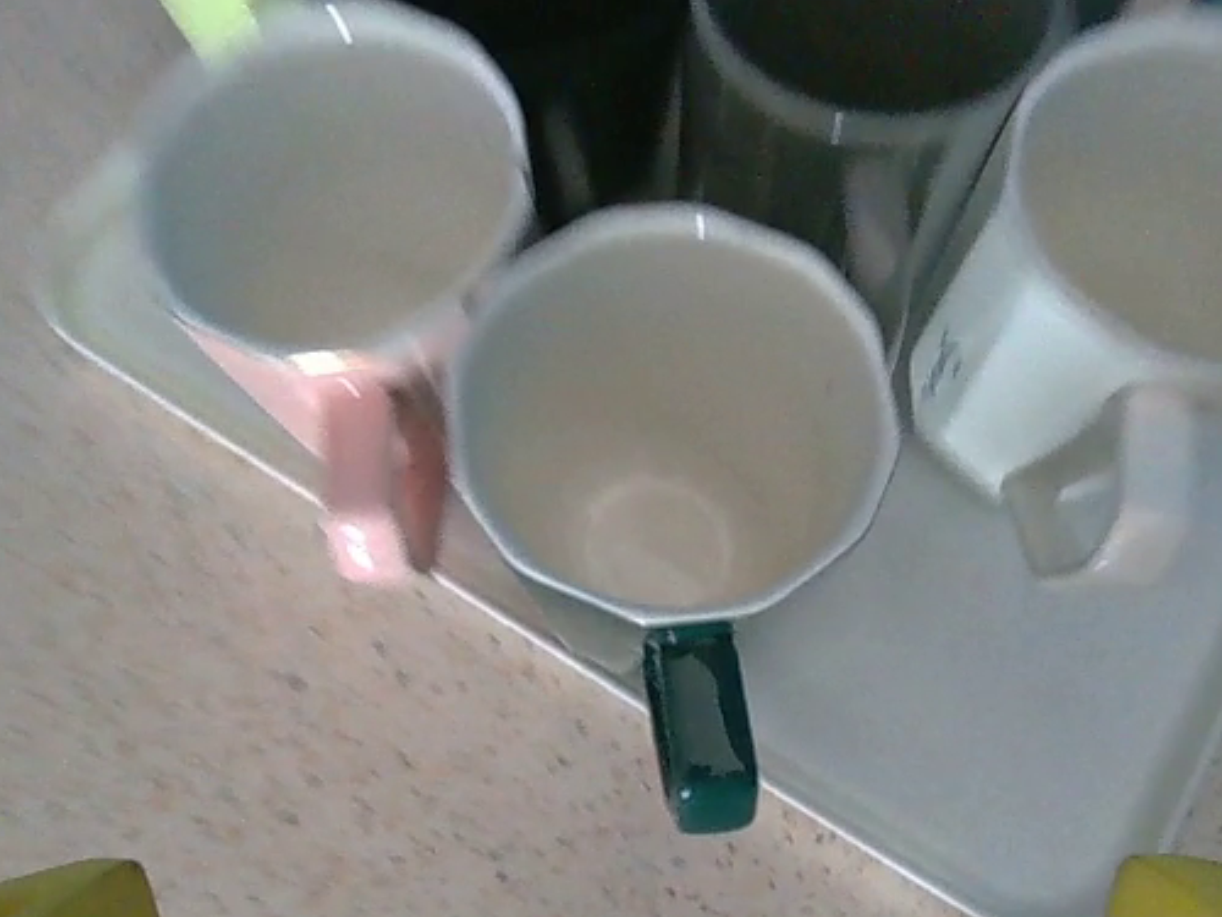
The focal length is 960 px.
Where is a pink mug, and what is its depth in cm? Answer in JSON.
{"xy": [336, 182], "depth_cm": 22.3}
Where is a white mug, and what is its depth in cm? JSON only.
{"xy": [1184, 250], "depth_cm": 22.1}
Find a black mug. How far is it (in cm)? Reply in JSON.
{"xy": [597, 52], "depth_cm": 21.4}
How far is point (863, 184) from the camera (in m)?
0.20
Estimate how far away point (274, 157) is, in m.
0.21
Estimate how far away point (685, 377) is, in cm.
22.6
